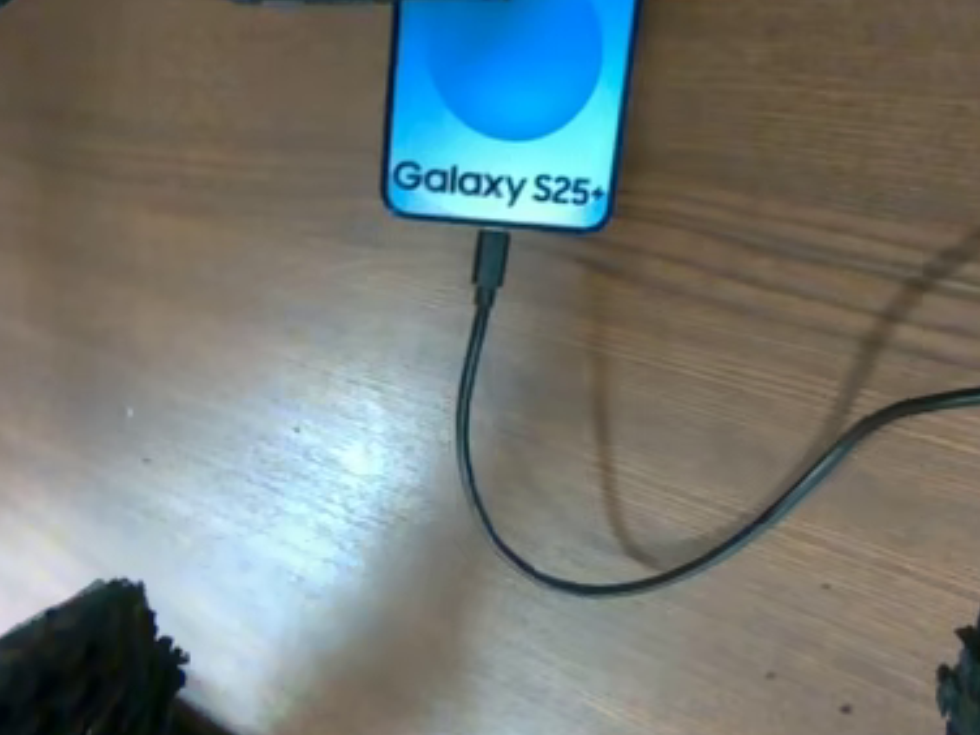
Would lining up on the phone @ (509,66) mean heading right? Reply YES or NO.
NO.
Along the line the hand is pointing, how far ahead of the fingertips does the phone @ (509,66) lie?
Approx. 0.200 m.
